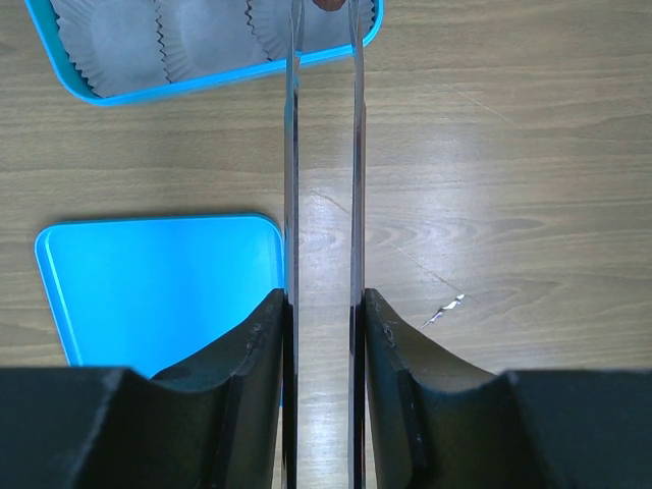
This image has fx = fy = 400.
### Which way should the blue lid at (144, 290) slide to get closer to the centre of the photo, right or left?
Right.

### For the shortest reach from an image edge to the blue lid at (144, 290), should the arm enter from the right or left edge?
Left.

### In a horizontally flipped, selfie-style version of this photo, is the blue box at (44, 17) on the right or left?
Right.

